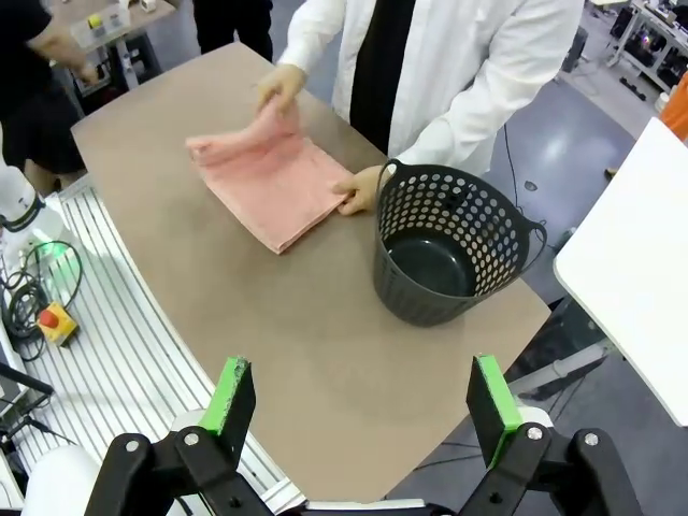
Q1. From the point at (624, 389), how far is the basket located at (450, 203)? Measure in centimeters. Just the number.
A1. 171.1

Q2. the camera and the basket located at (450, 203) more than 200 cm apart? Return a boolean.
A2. false

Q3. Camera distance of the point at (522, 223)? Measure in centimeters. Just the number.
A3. 57.8

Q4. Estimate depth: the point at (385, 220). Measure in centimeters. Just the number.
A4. 66.2

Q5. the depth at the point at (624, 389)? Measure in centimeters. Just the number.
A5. 157.1

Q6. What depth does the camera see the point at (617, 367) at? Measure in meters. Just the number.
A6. 1.628

